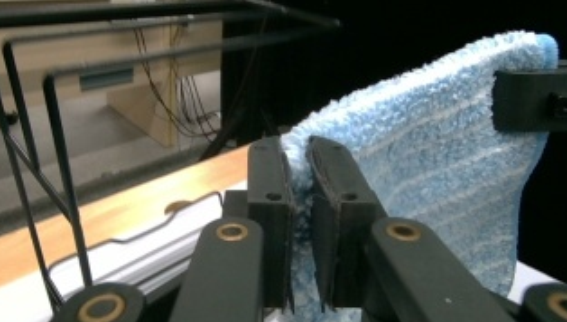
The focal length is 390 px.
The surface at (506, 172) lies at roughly 17.5 centimetres from the camera.
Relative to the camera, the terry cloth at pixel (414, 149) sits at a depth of 15.3 centimetres.
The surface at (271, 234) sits 8.1 centimetres from the camera.
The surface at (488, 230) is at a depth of 18.2 centimetres.
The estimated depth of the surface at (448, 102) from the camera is 15.4 centimetres.
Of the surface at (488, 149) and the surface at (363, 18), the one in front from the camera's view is the surface at (488, 149).
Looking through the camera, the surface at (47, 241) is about 43.1 centimetres away.
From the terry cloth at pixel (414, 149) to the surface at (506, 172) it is 5.2 centimetres.
